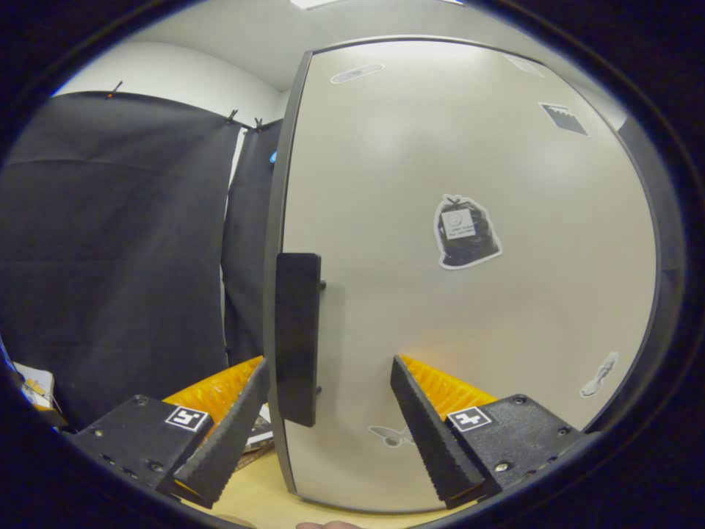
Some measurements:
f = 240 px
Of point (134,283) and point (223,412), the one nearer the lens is point (223,412).
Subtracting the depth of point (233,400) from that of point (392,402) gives 59 mm.
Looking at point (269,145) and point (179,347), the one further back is point (269,145).
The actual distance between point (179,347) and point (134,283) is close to 293 mm.
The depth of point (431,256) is 138 mm.
